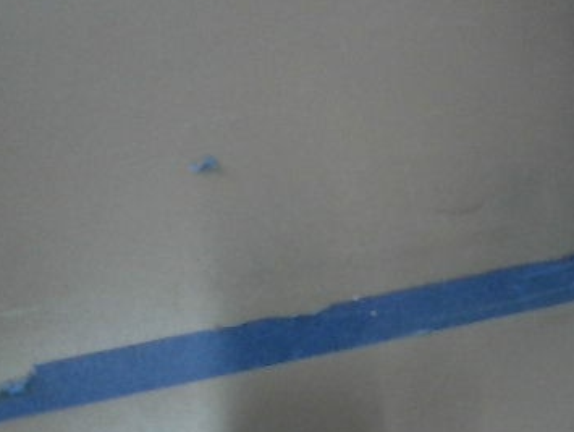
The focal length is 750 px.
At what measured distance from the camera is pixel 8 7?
15.0 cm

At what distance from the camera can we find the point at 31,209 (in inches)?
5.97

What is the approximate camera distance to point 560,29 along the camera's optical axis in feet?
0.485

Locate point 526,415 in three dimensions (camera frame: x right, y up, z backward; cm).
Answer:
(5.1, -4.2, -15.2)

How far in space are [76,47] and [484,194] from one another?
0.083 metres

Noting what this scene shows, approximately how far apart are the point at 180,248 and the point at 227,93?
0.031 metres

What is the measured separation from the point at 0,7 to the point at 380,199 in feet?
0.259

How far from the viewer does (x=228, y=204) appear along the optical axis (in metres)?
0.151

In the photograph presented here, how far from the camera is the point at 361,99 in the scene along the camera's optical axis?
5.88 inches

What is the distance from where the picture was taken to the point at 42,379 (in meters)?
0.153

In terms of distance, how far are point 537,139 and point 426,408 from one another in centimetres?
6.0

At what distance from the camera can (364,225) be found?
0.494ft

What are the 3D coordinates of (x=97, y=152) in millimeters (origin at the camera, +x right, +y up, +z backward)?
(-36, 12, -151)

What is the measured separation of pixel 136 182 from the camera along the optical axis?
0.151 m

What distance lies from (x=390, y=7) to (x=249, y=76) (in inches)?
1.19

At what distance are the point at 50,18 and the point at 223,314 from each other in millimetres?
64

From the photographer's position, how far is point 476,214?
0.150 m

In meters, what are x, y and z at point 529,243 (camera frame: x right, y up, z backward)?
(0.050, -0.005, -0.150)
